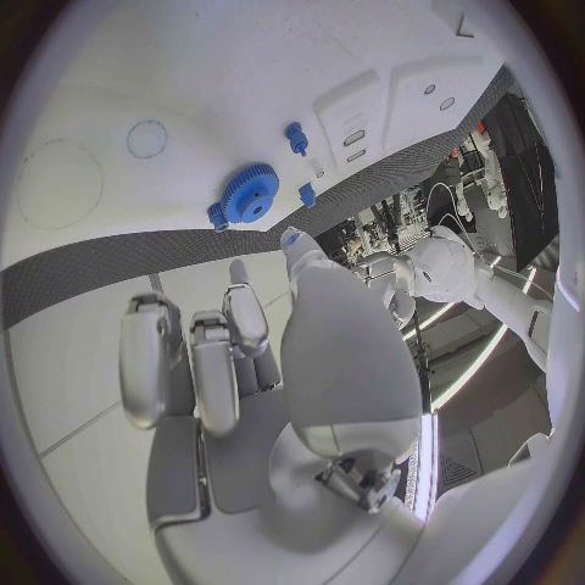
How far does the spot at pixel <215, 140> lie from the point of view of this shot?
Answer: Depth: 86 mm.
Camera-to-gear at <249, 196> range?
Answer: I'd estimate 140 mm.
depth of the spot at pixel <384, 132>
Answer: Somewhere near 131 mm.
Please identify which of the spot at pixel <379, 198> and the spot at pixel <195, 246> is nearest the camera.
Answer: The spot at pixel <195, 246>.
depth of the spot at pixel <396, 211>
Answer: 591 mm or so.
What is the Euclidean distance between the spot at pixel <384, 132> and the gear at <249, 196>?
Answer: Roughly 161 mm.
